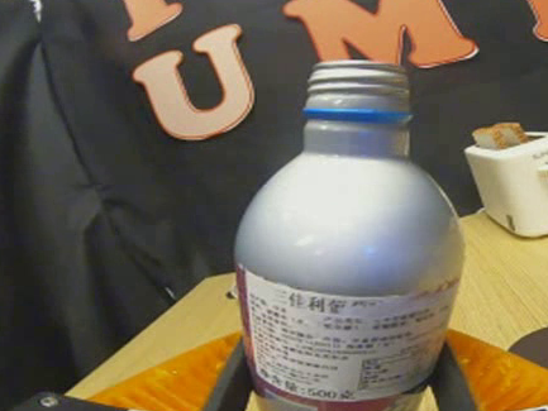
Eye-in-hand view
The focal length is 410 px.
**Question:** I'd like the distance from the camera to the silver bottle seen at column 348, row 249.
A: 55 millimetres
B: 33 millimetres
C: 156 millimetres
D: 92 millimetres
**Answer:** D

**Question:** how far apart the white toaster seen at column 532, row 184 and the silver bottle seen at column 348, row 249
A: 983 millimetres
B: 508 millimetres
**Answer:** B

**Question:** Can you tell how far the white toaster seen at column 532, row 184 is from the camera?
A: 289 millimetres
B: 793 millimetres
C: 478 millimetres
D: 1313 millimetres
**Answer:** C

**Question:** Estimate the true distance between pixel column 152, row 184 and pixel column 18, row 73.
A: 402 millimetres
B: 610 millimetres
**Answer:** B

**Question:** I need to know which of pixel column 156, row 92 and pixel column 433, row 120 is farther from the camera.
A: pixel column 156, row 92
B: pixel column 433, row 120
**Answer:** A

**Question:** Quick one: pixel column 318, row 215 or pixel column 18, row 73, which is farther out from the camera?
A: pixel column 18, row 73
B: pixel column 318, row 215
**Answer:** A

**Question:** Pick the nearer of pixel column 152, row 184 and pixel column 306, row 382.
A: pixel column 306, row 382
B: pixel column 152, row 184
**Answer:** A

